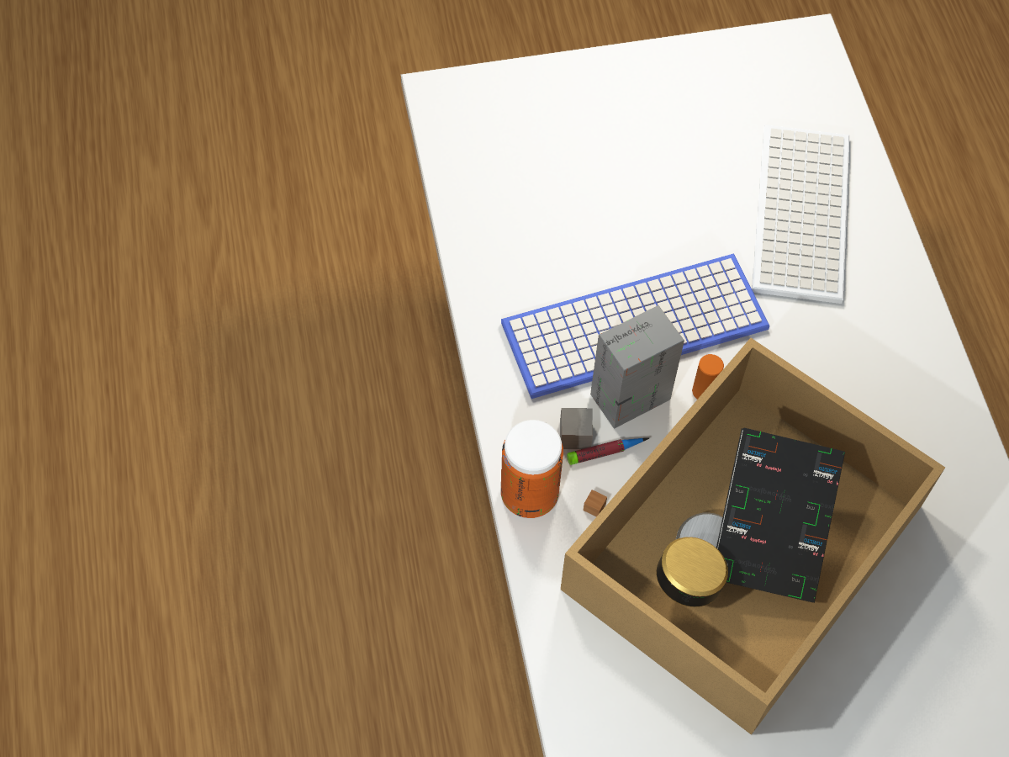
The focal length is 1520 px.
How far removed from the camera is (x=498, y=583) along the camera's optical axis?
106.15 inches

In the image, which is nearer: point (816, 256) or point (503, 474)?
point (503, 474)

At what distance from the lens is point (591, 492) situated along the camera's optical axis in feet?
6.598

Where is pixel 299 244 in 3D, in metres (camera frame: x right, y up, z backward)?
(-0.409, 0.268, -3.042)

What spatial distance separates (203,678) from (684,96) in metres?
1.261

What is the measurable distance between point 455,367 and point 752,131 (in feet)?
2.704

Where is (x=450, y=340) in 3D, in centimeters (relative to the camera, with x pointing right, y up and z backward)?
(-10.5, 7.4, -293.9)

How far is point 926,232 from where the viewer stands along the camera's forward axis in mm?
3082

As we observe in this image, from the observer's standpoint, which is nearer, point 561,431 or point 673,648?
point 673,648

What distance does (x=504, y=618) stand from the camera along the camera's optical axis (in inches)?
104.89

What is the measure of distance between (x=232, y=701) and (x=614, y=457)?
916mm

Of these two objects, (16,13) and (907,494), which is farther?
(16,13)

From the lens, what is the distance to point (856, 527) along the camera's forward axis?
201.4cm

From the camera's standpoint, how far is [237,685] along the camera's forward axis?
259.8 centimetres

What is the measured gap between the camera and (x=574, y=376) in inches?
82.95

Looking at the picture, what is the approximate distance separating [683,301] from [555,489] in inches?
14.73

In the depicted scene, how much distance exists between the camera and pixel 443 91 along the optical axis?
2368mm
